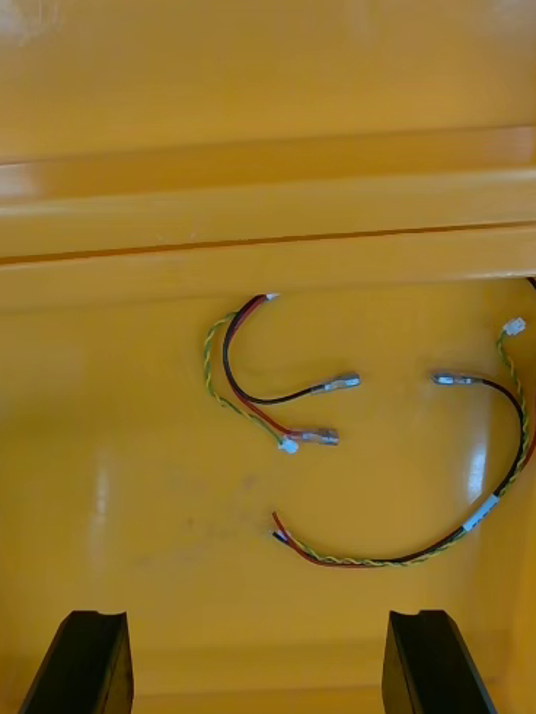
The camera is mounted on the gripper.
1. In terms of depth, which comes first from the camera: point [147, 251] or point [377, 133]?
The closer one is point [147, 251].
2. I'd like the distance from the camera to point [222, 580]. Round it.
Depth: 12 inches.
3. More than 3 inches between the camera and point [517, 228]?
yes
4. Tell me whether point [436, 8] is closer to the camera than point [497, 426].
yes
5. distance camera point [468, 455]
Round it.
11 inches.
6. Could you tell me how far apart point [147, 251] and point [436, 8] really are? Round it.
Best guess: 5 inches.
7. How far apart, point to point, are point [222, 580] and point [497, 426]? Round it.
Somewhere around 6 inches.
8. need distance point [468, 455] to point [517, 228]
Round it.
Just about 6 inches.
